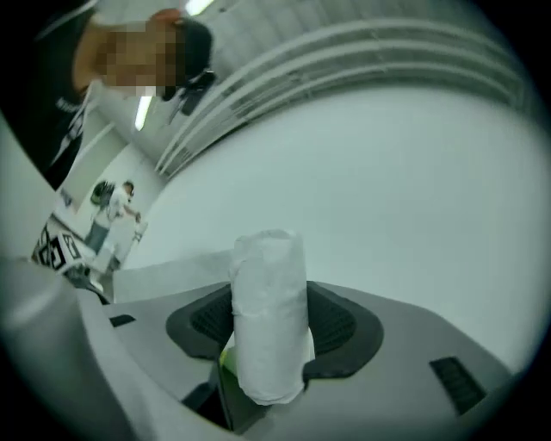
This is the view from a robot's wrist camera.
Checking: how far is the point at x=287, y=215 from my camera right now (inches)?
9.0 inches

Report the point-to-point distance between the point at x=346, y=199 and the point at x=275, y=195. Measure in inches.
5.6 inches

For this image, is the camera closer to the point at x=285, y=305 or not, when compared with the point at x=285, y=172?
Yes

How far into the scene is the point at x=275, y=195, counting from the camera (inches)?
10.9 inches

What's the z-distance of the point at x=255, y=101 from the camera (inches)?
43.5 inches

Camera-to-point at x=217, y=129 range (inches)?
59.4 inches

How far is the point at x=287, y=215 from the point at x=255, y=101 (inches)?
60.8 inches

